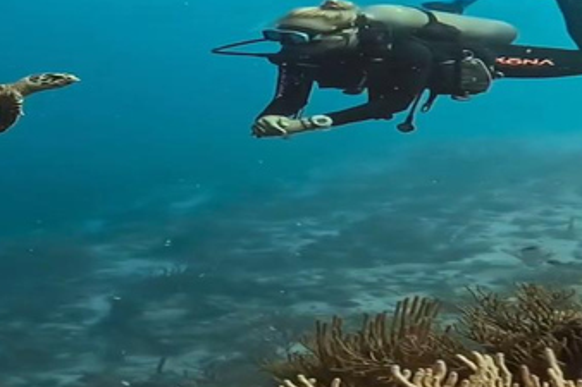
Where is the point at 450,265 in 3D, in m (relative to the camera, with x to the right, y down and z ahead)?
(3.08, 1.43, 16.35)

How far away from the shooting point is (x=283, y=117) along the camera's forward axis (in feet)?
20.5

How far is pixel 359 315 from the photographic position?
1276cm

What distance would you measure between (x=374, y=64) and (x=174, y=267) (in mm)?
11725

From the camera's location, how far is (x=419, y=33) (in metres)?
6.95

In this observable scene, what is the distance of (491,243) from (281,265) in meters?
4.83

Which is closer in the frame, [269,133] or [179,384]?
[269,133]

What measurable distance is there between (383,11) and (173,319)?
8318mm

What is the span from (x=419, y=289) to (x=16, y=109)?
10.5 metres

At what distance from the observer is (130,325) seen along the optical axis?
13562 millimetres

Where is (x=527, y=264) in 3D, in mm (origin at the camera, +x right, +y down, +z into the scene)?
(4402, 1325, 15889)

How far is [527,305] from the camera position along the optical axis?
16.9 feet

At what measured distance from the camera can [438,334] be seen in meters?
5.79

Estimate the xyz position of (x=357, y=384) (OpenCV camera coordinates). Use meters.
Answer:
(0.40, 1.23, 5.19)

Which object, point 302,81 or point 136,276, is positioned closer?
point 302,81

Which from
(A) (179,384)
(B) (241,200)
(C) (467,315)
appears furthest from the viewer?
(B) (241,200)

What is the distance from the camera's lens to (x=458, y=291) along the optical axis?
46.4 feet

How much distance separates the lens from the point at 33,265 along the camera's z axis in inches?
755

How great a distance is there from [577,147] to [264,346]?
1258 inches

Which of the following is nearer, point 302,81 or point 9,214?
point 302,81

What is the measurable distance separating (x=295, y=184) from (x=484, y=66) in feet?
76.5

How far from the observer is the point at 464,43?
23.7 feet

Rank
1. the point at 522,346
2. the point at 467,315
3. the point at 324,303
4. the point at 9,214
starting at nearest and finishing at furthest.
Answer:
the point at 522,346
the point at 467,315
the point at 324,303
the point at 9,214
